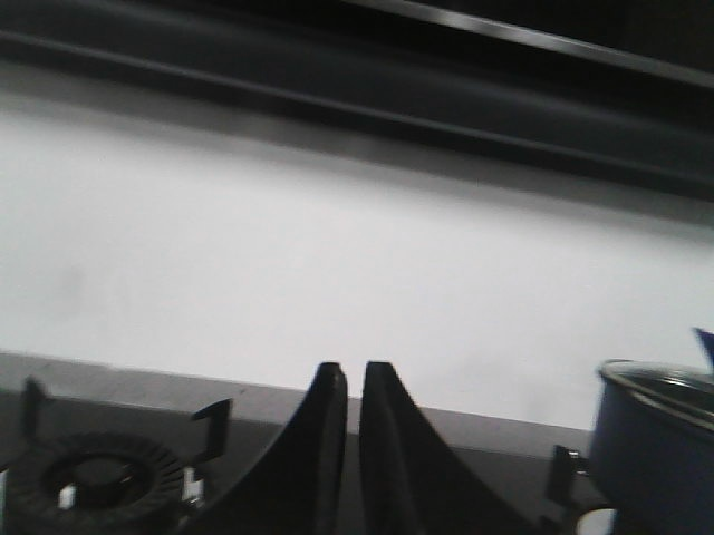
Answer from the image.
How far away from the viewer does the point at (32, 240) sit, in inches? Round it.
It's 23in away.
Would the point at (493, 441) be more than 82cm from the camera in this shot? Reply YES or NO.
NO
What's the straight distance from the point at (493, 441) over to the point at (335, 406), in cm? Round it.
Looks like 57cm.
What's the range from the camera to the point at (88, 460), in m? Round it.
About 0.38m.
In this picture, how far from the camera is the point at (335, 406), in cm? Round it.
9cm.
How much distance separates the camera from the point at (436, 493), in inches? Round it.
I'd say 3in.
